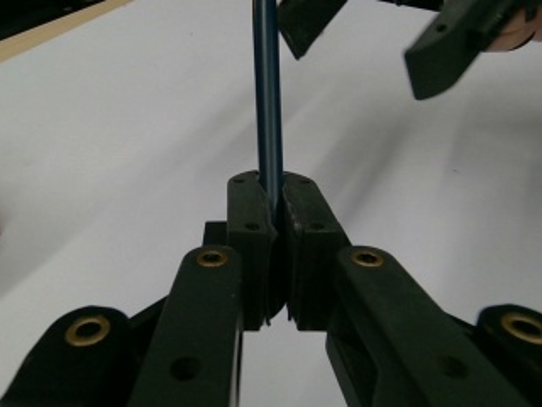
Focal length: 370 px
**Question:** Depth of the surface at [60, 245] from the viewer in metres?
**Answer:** 0.184 m

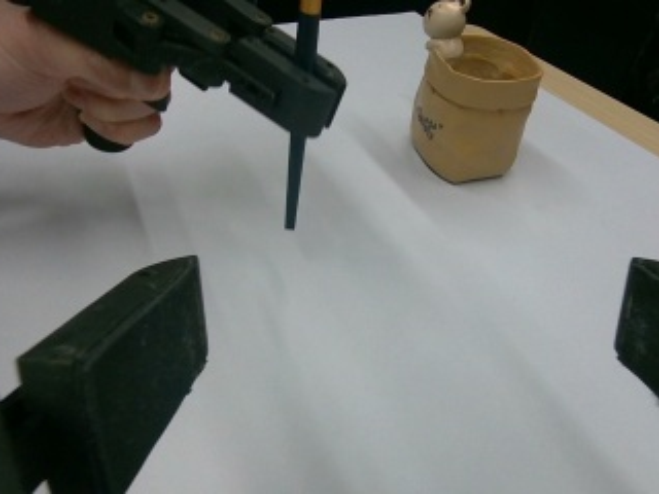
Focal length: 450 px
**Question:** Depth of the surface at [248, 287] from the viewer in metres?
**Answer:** 0.239 m

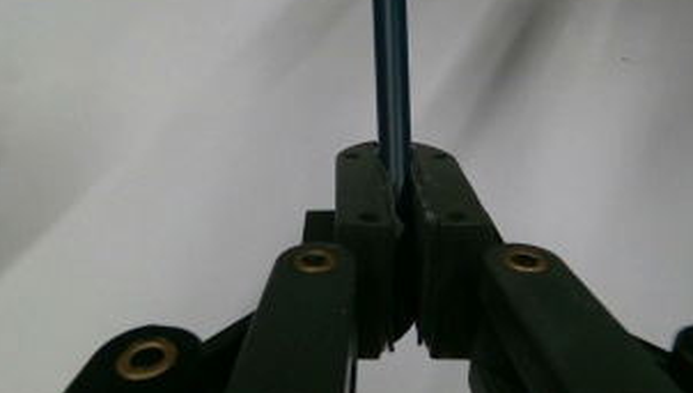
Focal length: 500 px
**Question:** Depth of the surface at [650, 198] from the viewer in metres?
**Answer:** 0.181 m

